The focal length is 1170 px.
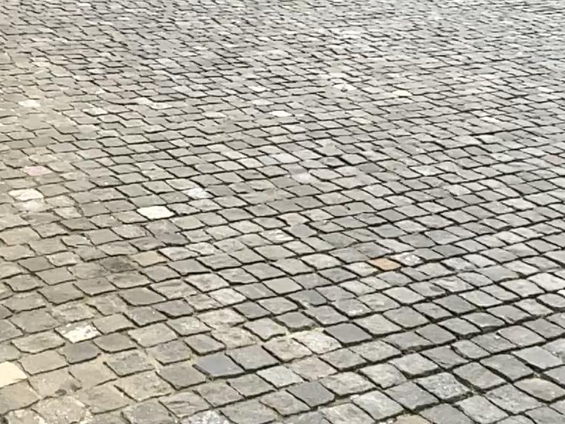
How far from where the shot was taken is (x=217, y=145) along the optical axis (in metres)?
4.88

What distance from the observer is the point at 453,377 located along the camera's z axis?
3.09 metres

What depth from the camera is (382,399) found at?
294 centimetres

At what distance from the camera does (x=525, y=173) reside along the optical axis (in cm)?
488

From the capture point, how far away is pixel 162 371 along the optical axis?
297 centimetres

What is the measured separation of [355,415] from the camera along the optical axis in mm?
2853

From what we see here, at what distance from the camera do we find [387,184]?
457cm
